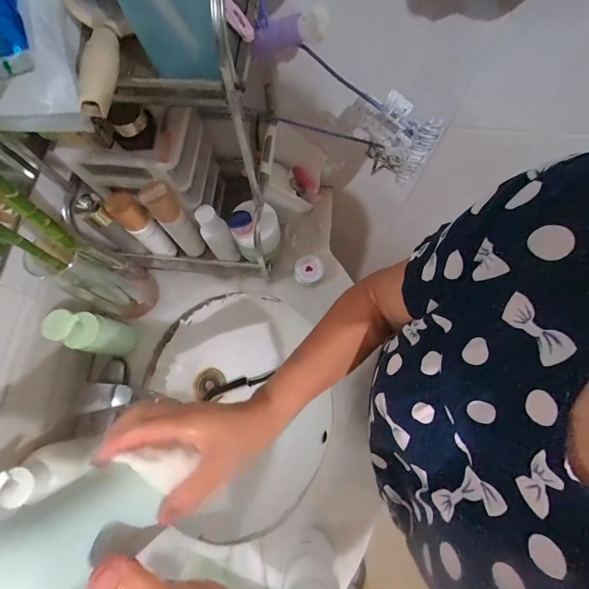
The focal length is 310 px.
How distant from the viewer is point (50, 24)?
27.4 cm

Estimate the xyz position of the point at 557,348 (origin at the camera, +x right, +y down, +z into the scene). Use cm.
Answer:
(16.5, 3.4, 19.3)

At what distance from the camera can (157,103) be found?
1.164 feet

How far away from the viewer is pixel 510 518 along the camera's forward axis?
222mm

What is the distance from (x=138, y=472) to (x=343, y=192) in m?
0.581

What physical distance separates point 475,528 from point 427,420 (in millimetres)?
81

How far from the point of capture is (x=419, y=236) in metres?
0.683

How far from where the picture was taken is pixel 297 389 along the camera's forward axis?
329mm

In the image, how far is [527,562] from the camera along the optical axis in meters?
0.207

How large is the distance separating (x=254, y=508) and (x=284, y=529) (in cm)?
6.1

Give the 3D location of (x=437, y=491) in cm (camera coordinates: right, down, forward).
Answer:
(12.6, 17.4, 27.1)

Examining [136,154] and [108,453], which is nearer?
[108,453]

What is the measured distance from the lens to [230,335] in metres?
0.715

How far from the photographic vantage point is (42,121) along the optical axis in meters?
0.286

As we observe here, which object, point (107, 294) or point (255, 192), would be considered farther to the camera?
point (107, 294)

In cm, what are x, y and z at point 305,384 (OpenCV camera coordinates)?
(1.2, 9.8, 33.5)

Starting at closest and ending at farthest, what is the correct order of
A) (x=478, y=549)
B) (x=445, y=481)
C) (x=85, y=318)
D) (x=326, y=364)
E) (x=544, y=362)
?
(x=544, y=362), (x=478, y=549), (x=445, y=481), (x=326, y=364), (x=85, y=318)

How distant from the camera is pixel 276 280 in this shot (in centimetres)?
57.6

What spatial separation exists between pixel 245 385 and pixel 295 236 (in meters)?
0.353

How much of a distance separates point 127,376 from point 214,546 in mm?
315

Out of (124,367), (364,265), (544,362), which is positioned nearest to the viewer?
(544,362)

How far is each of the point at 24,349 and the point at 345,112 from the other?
541mm

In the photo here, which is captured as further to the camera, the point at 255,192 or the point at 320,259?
the point at 320,259
